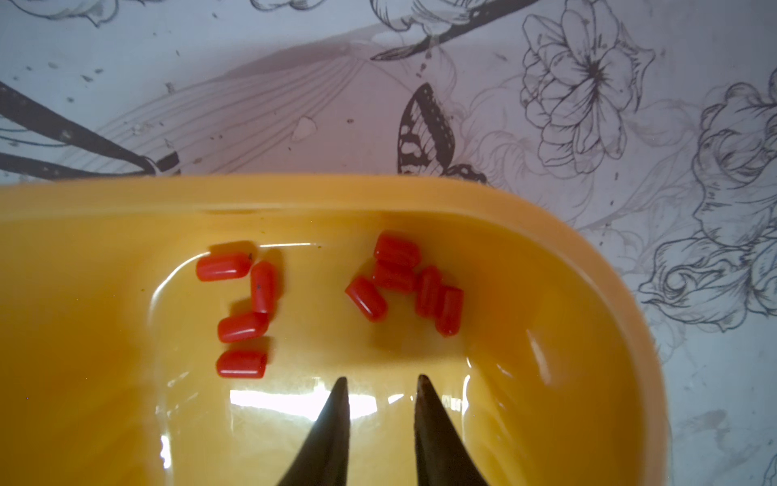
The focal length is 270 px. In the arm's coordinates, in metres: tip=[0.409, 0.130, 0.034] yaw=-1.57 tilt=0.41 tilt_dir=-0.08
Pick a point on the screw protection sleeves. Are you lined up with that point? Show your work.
Screw protection sleeves: at (397, 278)
Where the gripper would land: (381, 363)
Offset right in the image ≈ 0.006 m
Offset up in the image ≈ 0.036 m
Image right, in the arm's axes = (cos(yaw), sin(yaw)) = (cos(-1.57), sin(-1.57)) = (0.001, -1.000)
Image up, in the arm's axes = (-sin(yaw), cos(yaw)) = (1.000, 0.001)
Move = offset right · image right + offset up · image up = 0.006 · (0.001, -1.000) + 0.036 · (1.000, 0.001) = (0.036, -0.006) m
Target = tip + move = (0.409, 0.130) + (0.036, -0.006) = (0.445, 0.124) m
Length of the move = √(0.036² + (-0.006)²) = 0.036 m
Lined up (within 0.02 m)? 0.036 ≥ 0.02, so no
